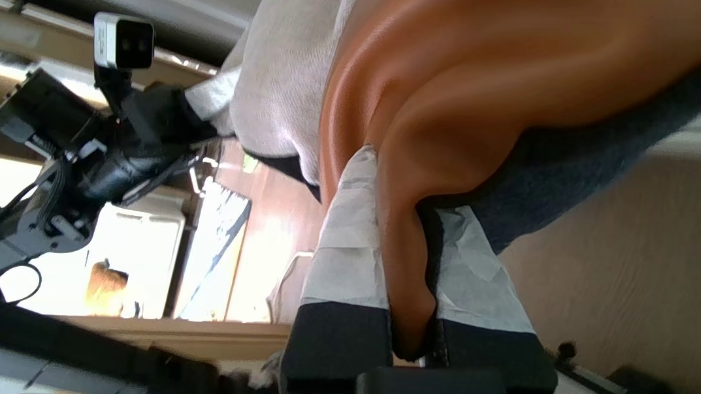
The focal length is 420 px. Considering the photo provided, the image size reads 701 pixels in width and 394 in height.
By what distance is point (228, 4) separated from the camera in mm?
537

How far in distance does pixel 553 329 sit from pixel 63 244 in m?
0.827

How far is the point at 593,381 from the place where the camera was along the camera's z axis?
613 mm

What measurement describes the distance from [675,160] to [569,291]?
29.6cm

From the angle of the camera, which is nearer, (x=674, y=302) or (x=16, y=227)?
(x=16, y=227)

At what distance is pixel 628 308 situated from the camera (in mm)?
715

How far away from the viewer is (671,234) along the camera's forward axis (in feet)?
2.218

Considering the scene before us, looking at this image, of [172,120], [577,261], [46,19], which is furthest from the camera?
[577,261]

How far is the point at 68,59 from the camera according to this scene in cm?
58.1

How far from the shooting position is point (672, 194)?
26.91 inches

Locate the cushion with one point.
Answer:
(489,62)

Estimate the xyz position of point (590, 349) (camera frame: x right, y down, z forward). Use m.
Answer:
(0.436, 0.278, 0.761)

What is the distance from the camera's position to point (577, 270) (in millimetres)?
801

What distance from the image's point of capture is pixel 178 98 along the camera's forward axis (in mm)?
356

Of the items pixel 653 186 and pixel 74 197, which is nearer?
pixel 74 197

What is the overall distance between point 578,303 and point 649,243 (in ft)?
0.549

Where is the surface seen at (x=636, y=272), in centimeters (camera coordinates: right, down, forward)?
(49.0, 13.0, 71.2)

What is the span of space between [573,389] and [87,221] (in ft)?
2.046
